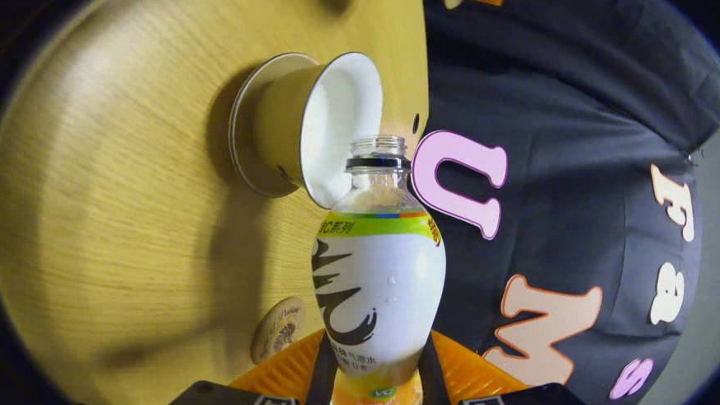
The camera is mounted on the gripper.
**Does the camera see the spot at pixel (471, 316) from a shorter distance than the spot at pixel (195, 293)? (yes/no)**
No.

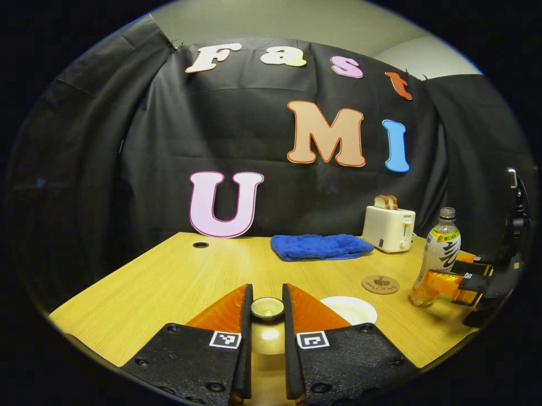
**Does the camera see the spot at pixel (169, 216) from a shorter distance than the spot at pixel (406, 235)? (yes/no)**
No.

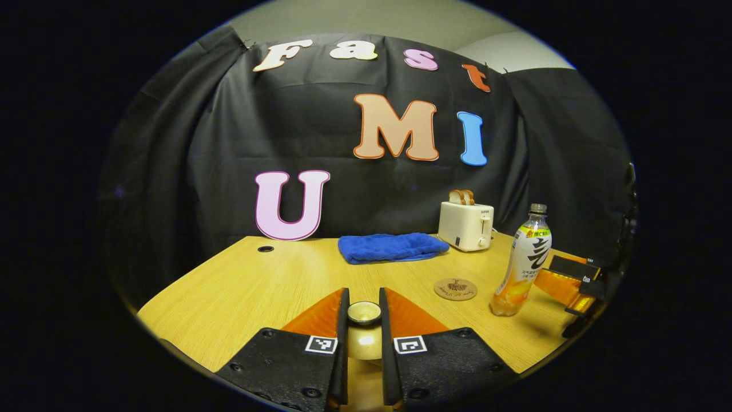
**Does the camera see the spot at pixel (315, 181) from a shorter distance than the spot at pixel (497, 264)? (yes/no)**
No.

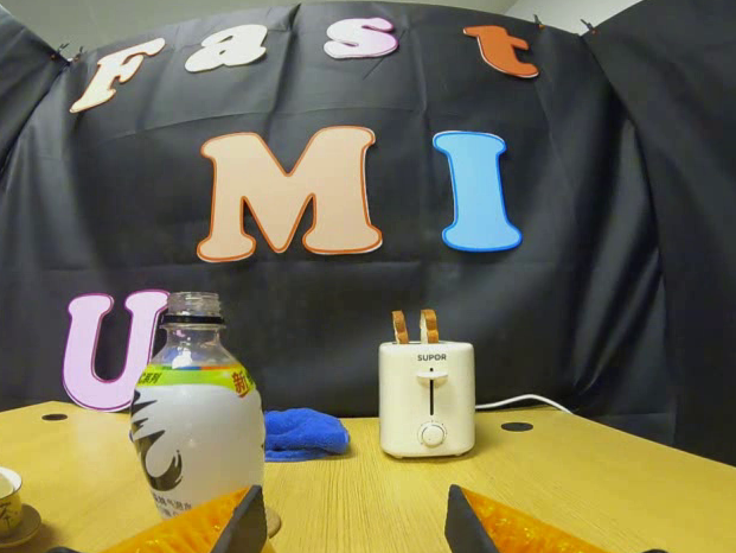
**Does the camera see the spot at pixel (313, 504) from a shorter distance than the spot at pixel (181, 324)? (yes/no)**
No.

